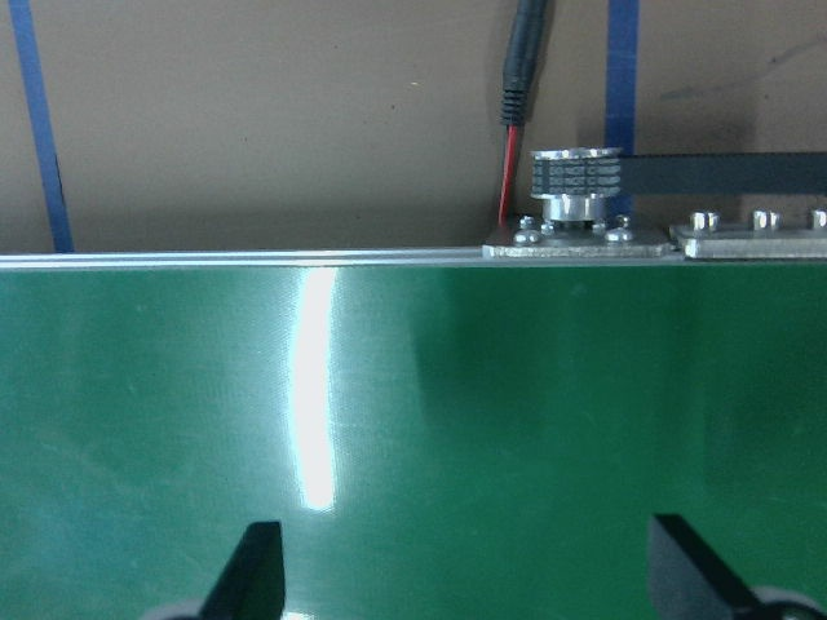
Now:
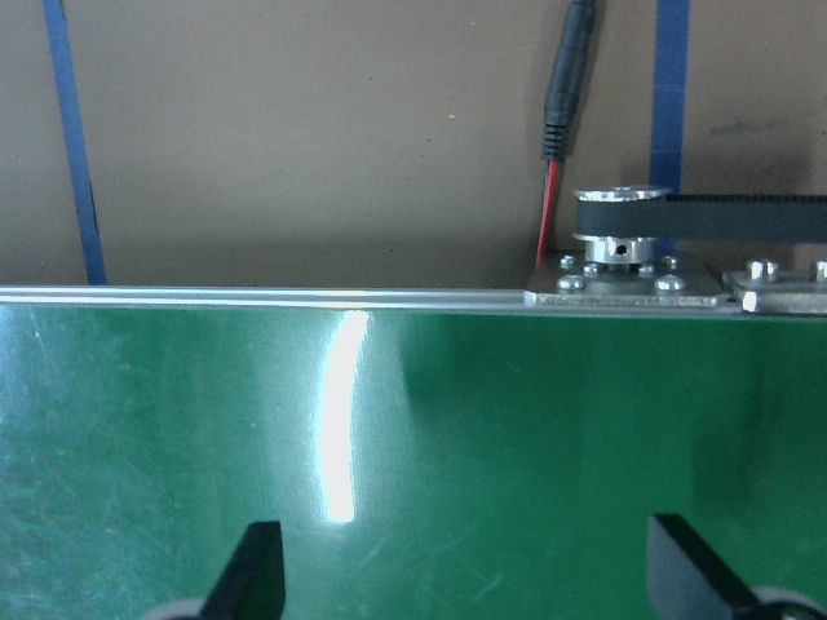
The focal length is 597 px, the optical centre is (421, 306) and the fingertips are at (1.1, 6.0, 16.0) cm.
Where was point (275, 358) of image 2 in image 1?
[247, 322]
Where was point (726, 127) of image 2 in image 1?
[676, 92]
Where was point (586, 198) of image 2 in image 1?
[542, 157]
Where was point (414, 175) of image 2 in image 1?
[379, 141]
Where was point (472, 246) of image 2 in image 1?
[436, 211]
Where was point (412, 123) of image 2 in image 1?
[376, 90]
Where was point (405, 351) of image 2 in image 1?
[372, 309]
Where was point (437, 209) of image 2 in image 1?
[401, 176]
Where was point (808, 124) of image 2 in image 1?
[752, 88]
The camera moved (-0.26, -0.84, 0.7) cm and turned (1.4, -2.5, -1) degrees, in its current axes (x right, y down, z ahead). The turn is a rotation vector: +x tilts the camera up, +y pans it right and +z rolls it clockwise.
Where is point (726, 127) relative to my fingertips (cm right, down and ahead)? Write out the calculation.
In image 1: (676, 92)
Lens distortion: small
Without the rotation = (676, 92) rotated by (-1.4, 2.5, 1) degrees = (709, 109)
Parallax in y = 109 - 127 = -18 px
Pixels from centre = 109 - 306 = -197 px
Depth = (focal length * move down - pixels from centre * move ahead) / parallax = (597 * (-0.84) - (-197) * 0.7) / (-18) = (-501.48 - (-137.9)) / (-18) = -363.58 / (-18) = 20.2 cm
Right of the camera = (x - centre x) * depth / focal length = (726 - 421) * 20.2 / 597 = 10.3 cm
Down from the camera = (y - centre y) * depth / focal length = (127 - 306) * 20.2 / 597 = -6.1 cm
From the fingertips = (right, down, depth) - fingertips = (10.3, -6.1, 20.2) - (1.1, 6.0, 16.0) = (9.2, -12.1, 4.2) cm
Between the fingers? no
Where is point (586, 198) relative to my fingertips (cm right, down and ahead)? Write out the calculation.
In image 1: (542, 157)
Lens distortion: small
Without the rotation = (542, 157) rotated by (-1.4, 2.5, 1) degrees = (571, 173)
Parallax in y = 173 - 198 = -25 px
Pixels from centre = 173 - 306 = -133 px
Depth = (focal length * move down - pixels from centre * move ahead) / parallax = (597 * (-0.84) - (-133) * 0.7) / (-25) = (-501.48 - (-93.1)) / (-25) = -408.38 / (-25) = 16.3 cm
Right of the camera = (x - centre x) * depth / focal length = (586 - 421) * 16.3 / 597 = 4.5 cm
Down from the camera = (y - centre y) * depth / focal length = (198 - 306) * 16.3 / 597 = -2.9 cm
From the fingertips = (right, down, depth) - fingertips = (4.5, -2.9, 16.3) - (1.1, 6.0, 16.0) = (3.4, -8.9, 0.3) cm
Between the fingers? no
